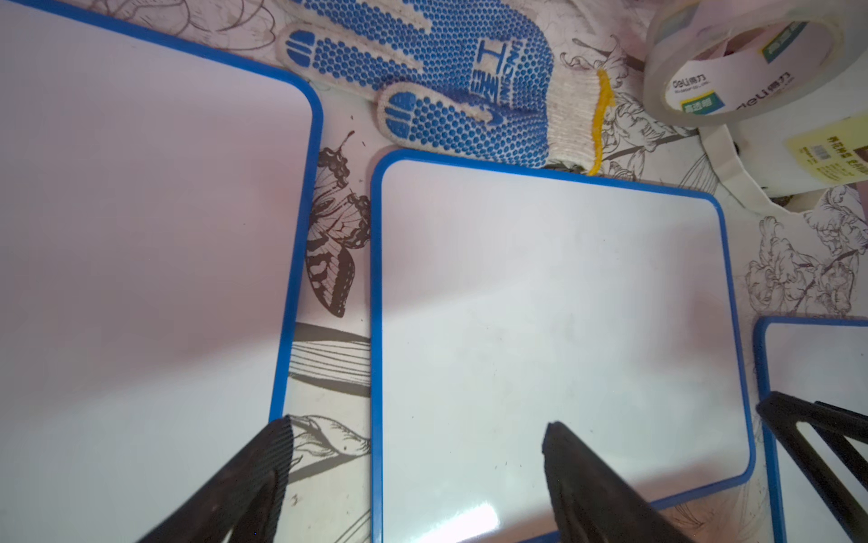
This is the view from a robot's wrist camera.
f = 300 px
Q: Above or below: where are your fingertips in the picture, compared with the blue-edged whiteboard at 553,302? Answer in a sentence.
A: In the picture, the fingertips are below the blue-edged whiteboard at 553,302.
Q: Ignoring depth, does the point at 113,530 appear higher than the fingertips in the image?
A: No.
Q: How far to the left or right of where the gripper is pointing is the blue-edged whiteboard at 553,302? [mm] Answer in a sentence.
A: To line the gripper up with the blue-edged whiteboard at 553,302, it needs to move 86 mm to the right.
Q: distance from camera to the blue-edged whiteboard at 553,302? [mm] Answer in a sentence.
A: The estimated depth of the blue-edged whiteboard at 553,302 from the camera is 196 mm.
